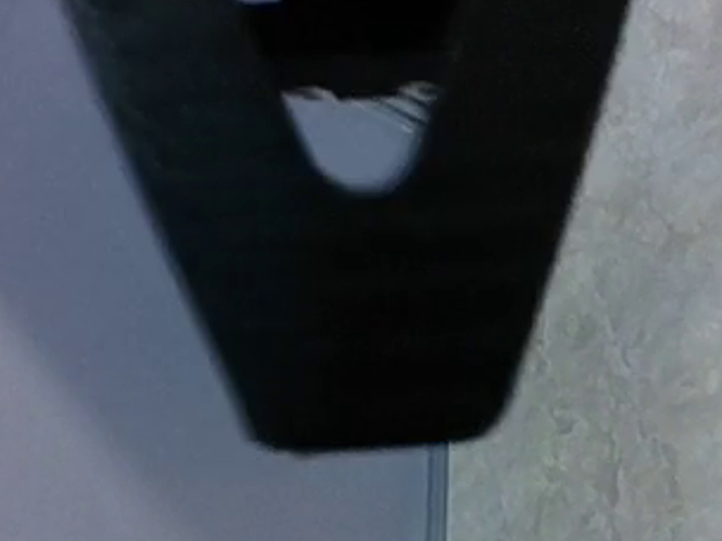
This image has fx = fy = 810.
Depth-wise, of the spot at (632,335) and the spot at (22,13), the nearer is the spot at (632,335).
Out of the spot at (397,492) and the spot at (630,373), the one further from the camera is the spot at (397,492).
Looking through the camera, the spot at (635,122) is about 627 mm away.
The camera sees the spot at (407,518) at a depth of 690 mm.
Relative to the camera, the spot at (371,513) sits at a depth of 672 mm.
